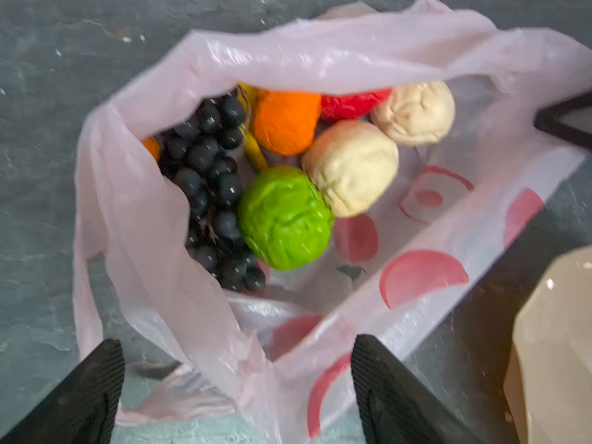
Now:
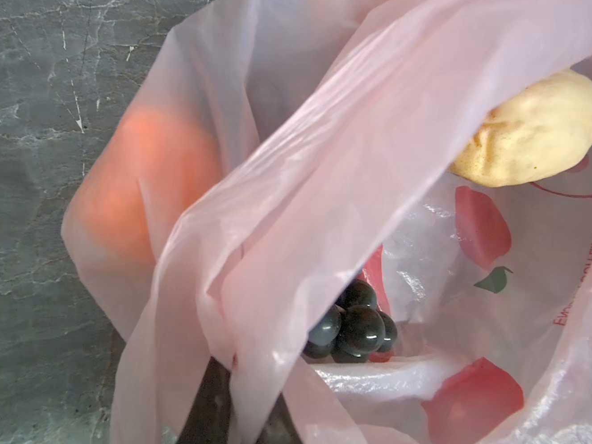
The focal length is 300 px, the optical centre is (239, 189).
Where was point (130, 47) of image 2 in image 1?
hidden
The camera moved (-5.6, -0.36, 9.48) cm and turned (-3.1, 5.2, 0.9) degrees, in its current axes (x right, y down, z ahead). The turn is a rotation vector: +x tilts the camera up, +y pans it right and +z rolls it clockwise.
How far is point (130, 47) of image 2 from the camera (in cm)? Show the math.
Match in image 1: hidden, so can't triangulate
Estimated depth ≈ 15.6 cm
